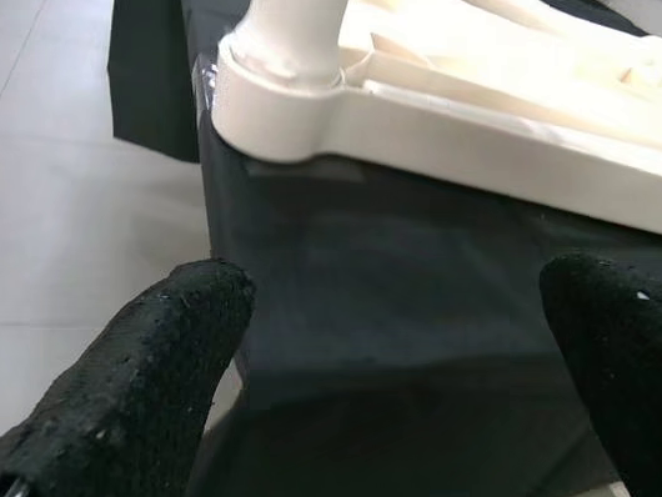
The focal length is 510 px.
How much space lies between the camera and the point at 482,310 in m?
0.236

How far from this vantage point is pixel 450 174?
0.283 meters

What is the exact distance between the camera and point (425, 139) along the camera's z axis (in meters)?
0.265

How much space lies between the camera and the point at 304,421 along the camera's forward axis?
0.680 ft

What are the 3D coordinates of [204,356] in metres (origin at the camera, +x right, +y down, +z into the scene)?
(-0.020, 0.017, 0.081)

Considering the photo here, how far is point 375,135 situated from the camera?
0.262 metres

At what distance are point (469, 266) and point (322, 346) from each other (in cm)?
9.4

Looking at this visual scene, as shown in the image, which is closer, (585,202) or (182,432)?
(182,432)

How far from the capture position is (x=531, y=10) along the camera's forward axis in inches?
18.62

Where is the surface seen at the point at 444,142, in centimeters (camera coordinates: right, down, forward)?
(6.0, -5.6, 26.7)

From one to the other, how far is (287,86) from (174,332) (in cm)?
17.8

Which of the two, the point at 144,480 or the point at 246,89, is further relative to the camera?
the point at 246,89

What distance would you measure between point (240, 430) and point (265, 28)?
0.550ft

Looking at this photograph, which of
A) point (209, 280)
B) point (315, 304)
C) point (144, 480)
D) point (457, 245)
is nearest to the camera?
point (144, 480)

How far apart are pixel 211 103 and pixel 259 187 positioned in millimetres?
67

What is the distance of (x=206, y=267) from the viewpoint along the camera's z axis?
9.7cm

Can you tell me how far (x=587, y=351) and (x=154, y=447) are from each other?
68 mm

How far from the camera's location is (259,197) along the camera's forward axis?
0.799 feet

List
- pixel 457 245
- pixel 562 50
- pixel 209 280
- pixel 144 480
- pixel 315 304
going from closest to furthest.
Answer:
pixel 144 480 < pixel 209 280 < pixel 315 304 < pixel 457 245 < pixel 562 50

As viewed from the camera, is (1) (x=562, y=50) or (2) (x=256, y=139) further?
(1) (x=562, y=50)

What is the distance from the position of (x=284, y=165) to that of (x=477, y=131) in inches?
4.02

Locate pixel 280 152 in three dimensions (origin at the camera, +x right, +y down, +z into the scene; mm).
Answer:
(-25, -47, 255)

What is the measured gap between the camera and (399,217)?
263 millimetres
